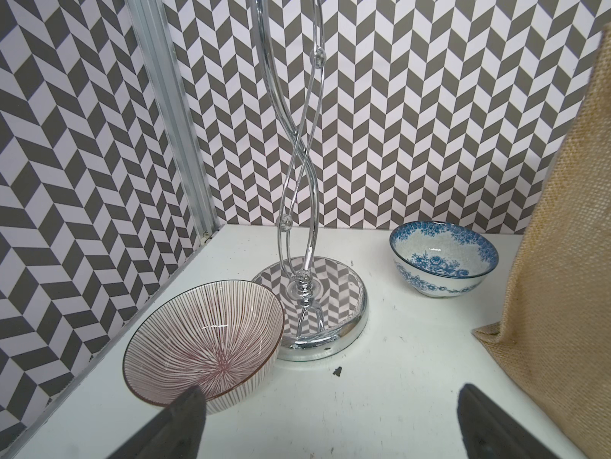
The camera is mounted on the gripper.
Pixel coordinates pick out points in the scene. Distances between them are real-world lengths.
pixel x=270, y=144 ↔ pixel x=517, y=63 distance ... 37 cm
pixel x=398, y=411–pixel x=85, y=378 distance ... 30 cm
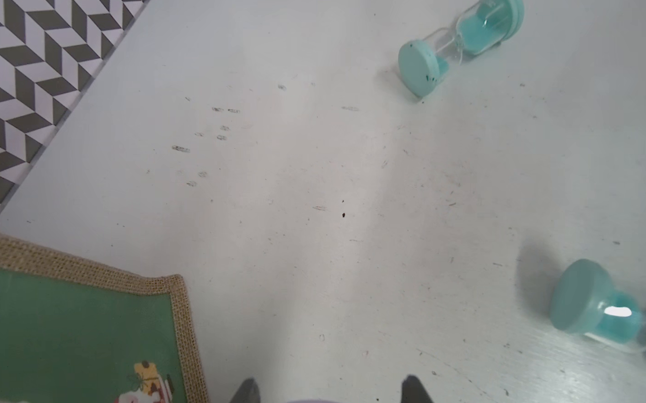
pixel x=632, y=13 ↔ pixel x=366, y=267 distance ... 32 cm
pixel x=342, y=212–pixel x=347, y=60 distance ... 15 cm
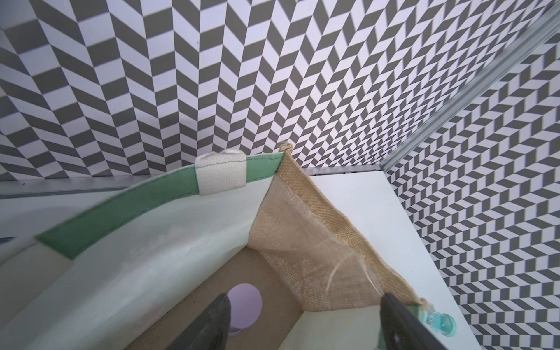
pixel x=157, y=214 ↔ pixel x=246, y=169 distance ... 7 cm
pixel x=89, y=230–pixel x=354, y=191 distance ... 57 cm
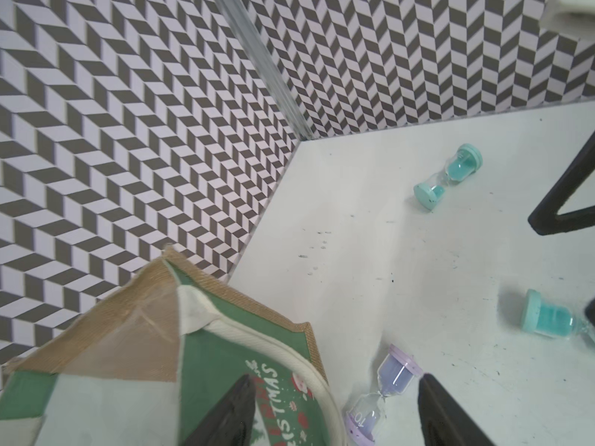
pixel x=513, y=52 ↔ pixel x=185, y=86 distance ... 58 cm
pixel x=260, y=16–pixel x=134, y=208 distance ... 46 cm
